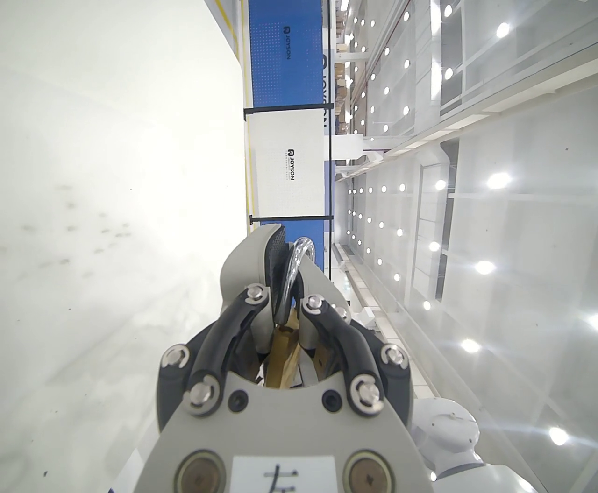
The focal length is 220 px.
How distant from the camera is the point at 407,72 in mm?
8023

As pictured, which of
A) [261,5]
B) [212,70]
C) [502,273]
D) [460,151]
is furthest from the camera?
[460,151]

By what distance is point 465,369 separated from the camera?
22.267 feet

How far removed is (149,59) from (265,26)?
3341 millimetres

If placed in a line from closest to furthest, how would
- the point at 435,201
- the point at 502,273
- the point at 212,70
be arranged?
1. the point at 212,70
2. the point at 502,273
3. the point at 435,201

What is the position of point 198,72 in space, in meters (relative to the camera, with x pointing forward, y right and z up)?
(0.347, -0.149, 0.282)

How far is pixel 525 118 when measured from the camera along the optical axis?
4.97 m

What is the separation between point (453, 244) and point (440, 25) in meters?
7.35

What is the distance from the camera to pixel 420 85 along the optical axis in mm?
7593

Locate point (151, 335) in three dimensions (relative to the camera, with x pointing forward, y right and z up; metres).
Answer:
(0.264, -0.169, -0.108)

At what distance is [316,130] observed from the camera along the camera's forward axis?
2.79 m

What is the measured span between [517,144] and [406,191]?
411.6cm

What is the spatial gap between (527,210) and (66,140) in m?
7.89

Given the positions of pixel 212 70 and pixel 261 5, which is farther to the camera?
pixel 261 5

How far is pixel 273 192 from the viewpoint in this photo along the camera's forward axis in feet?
9.99

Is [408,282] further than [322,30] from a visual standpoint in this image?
Yes

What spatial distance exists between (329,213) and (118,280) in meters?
2.98

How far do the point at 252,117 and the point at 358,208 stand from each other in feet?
32.67

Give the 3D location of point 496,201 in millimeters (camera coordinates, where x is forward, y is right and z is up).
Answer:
(5888, 5743, 1244)

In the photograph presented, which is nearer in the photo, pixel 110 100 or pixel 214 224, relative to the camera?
pixel 110 100

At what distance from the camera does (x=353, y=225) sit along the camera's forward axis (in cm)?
1219.4

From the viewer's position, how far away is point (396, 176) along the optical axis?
31.886 feet

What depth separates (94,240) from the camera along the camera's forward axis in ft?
0.60
